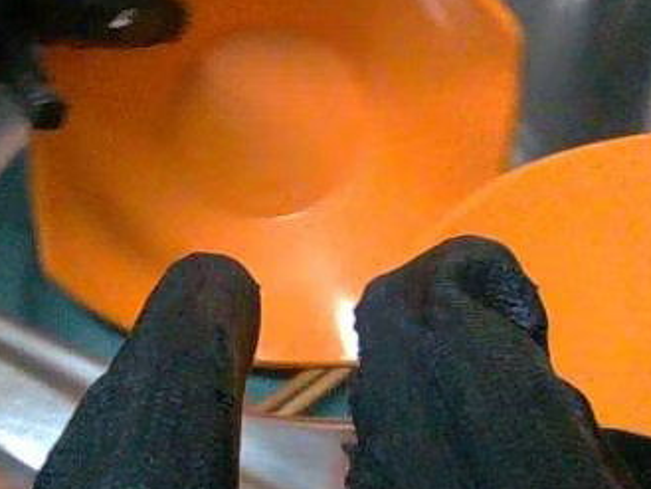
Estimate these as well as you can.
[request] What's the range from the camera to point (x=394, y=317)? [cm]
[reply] 8.8
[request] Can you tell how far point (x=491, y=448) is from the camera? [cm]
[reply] 6.6
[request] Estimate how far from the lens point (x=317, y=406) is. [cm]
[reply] 34.3
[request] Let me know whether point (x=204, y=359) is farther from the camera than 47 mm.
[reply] yes
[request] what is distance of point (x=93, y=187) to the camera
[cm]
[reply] 34.2
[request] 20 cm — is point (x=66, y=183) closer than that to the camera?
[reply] no
